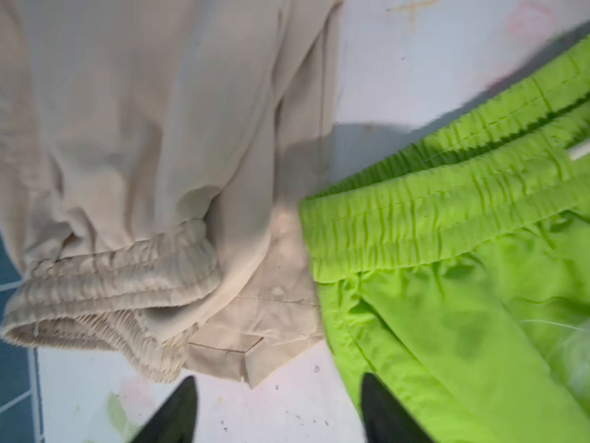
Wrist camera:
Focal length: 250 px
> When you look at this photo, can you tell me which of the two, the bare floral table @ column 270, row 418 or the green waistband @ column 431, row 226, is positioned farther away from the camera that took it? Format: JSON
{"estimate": "bare floral table"}
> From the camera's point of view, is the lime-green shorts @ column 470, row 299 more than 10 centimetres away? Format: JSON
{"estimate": true}
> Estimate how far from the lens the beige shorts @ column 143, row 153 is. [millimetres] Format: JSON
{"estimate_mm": 166}
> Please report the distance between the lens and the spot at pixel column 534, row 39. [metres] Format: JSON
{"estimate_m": 0.175}
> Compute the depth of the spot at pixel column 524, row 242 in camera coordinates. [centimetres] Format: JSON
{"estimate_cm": 15.6}
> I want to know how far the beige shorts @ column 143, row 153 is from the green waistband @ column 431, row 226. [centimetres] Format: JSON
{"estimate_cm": 19.0}
